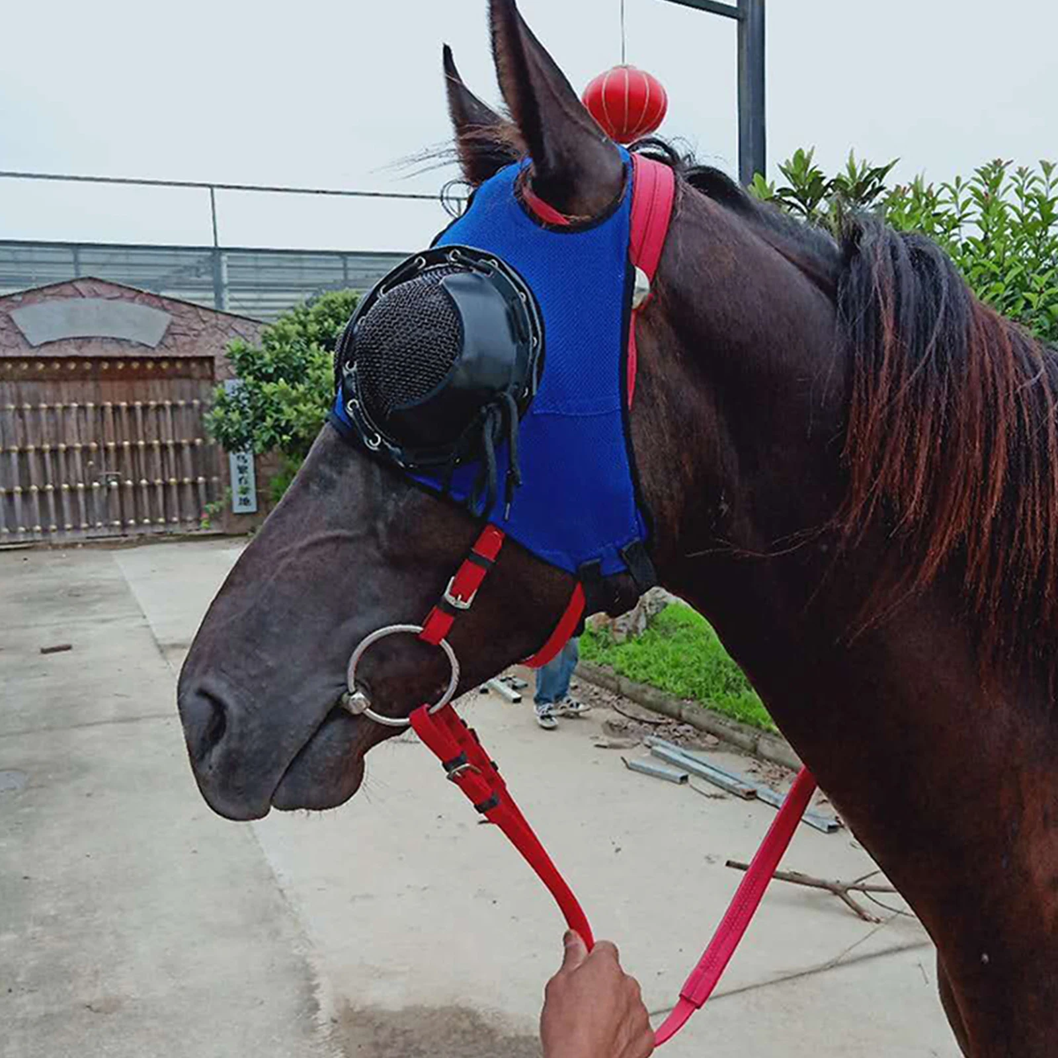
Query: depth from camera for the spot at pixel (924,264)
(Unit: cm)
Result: 122.0 cm.
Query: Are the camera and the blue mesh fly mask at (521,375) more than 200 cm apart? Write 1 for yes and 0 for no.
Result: 0
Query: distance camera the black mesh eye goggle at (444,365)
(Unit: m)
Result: 1.128 m.
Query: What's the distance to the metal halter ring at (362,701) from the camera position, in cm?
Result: 118.4 cm.
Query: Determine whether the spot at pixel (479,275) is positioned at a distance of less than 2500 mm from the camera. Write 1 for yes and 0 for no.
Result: 1
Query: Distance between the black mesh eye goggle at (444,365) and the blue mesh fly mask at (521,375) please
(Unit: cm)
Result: 6.0 cm.
